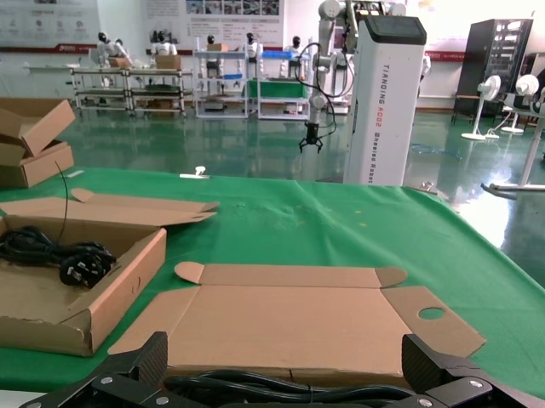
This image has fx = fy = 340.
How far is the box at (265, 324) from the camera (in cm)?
34.2
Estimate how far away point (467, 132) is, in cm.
479.4
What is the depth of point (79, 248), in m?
0.41
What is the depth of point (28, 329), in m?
0.30
